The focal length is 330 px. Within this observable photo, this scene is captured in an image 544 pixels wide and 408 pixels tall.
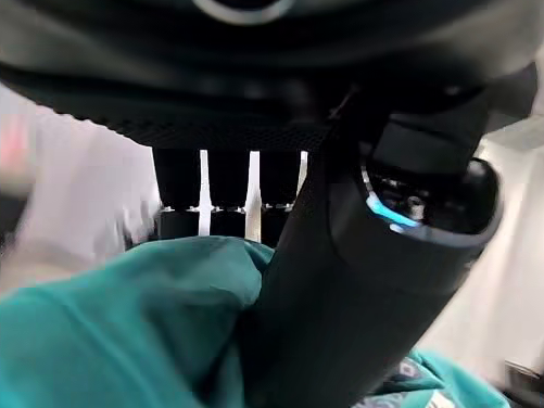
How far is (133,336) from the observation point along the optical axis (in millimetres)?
74

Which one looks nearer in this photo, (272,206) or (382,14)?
(382,14)

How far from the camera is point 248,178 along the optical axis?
140mm

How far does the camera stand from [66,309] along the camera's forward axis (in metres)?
0.074

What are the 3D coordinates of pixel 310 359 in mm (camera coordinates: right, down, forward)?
(8, 33, 69)

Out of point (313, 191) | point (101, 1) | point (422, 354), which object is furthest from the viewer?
point (422, 354)

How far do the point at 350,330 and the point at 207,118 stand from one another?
0.163 feet

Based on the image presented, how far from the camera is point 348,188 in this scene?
0.183 feet

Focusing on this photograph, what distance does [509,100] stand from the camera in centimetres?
6.3

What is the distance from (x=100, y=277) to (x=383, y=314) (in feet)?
0.226

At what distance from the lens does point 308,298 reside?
64 mm

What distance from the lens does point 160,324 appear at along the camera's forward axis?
7.9 centimetres

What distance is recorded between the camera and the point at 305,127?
7.8cm

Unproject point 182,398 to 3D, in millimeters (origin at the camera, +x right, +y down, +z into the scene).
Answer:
(-20, 44, 72)

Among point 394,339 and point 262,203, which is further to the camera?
point 262,203

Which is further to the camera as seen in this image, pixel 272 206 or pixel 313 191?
pixel 272 206

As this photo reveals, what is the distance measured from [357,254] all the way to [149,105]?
0.046m

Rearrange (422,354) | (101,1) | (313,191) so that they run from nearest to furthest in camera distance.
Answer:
(101,1) → (313,191) → (422,354)

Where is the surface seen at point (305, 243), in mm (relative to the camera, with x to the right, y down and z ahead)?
(6, 8, 63)

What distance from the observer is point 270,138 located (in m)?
0.084

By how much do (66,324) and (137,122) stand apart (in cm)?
4.8

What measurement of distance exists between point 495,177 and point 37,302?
0.100 meters

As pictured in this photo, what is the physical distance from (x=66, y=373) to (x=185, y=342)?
2.5 centimetres
